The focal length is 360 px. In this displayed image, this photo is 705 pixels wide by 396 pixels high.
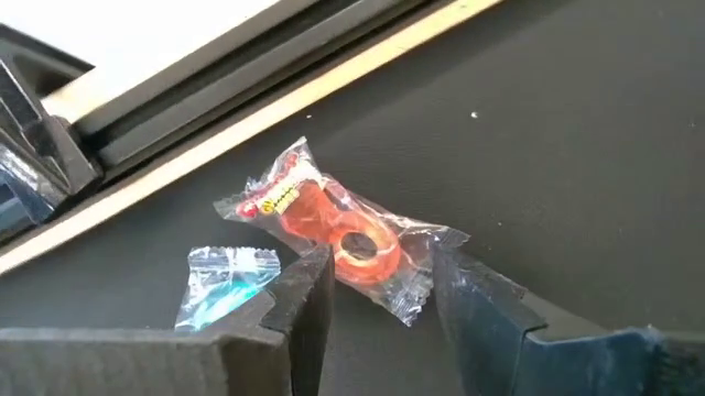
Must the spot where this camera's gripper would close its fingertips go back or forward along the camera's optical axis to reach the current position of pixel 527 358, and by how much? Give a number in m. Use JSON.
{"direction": "back", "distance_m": 0.049}

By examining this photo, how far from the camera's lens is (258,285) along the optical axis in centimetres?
12.2

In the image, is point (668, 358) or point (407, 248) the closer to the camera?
point (668, 358)

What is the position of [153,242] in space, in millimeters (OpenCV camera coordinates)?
(-75, 16, 132)

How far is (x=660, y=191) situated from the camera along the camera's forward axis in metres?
0.118

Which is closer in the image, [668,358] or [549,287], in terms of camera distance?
[668,358]

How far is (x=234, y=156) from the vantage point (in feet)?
0.428

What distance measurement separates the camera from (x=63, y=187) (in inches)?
4.39

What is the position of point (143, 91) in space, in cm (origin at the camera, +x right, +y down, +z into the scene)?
(-7.1, -3.7, 12.0)

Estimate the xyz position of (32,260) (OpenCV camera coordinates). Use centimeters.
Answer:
(-12.4, 2.3, 13.5)

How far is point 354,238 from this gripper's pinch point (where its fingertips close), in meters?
0.015

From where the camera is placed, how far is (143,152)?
126mm

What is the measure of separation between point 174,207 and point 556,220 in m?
0.136

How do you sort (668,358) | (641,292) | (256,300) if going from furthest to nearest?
(641,292)
(256,300)
(668,358)

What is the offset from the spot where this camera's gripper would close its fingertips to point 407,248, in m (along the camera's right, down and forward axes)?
(0.007, -0.003, 0.008)

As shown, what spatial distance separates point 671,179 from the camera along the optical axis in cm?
11.8

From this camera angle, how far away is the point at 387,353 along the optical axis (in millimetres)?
124

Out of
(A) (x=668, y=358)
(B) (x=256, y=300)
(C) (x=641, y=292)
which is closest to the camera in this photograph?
(A) (x=668, y=358)

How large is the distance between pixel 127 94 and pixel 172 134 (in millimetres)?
19

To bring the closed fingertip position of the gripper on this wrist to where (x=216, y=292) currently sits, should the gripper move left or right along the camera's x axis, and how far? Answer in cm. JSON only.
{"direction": "left", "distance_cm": 5.8}

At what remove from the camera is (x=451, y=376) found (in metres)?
0.122

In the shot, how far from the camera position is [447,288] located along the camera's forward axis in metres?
0.092

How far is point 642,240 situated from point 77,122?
19.5 cm

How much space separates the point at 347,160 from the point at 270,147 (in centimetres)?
2.8

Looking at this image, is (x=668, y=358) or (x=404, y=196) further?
(x=404, y=196)

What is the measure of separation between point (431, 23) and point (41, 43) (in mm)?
146

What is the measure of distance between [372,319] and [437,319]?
23 millimetres
